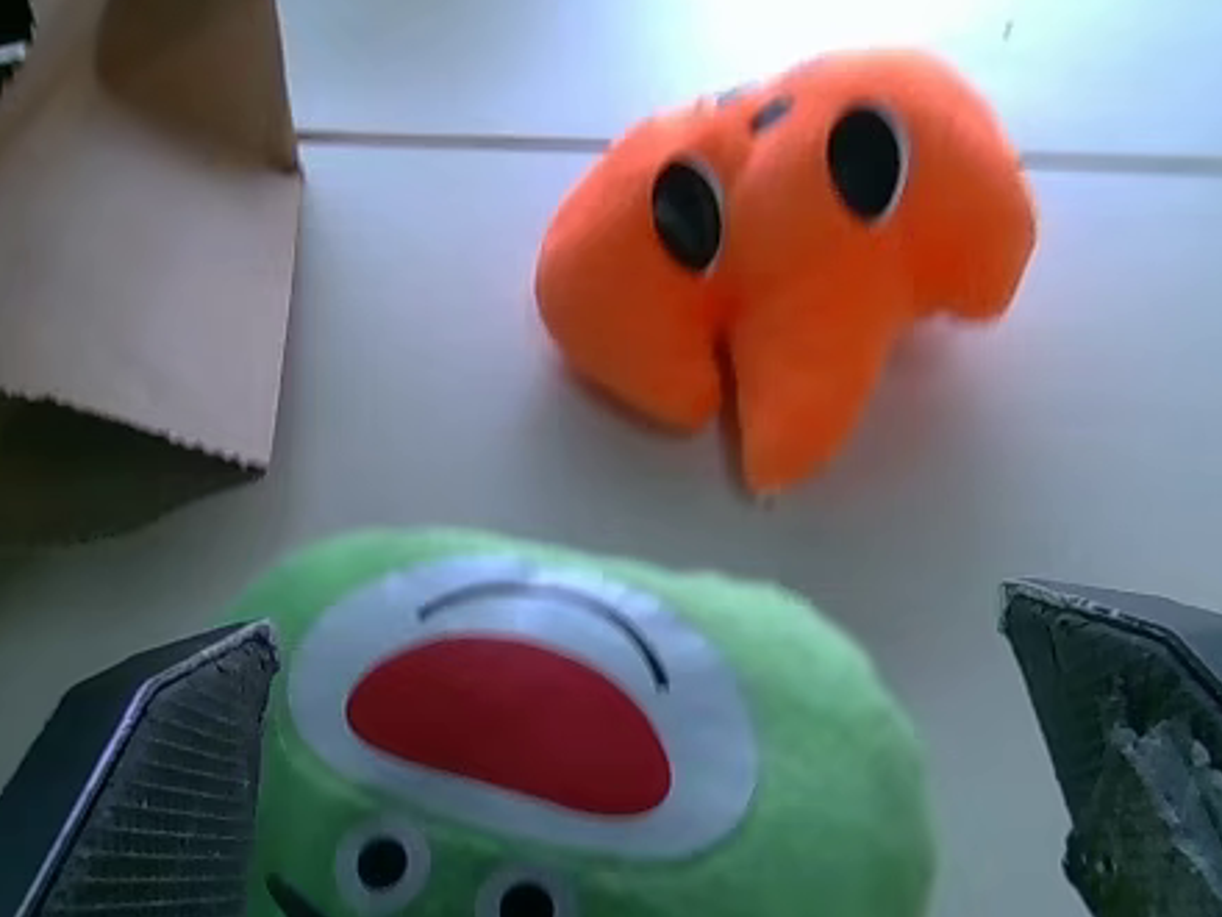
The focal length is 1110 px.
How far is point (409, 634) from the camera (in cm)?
12.7
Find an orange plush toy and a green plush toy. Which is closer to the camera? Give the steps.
Orange plush toy: pixel (795, 243), depth: about 18.9 cm
Green plush toy: pixel (559, 868), depth: about 11.1 cm
Comparison: 11.1 < 18.9
Closer to the camera: green plush toy
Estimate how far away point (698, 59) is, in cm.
28.7
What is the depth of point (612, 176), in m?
0.21
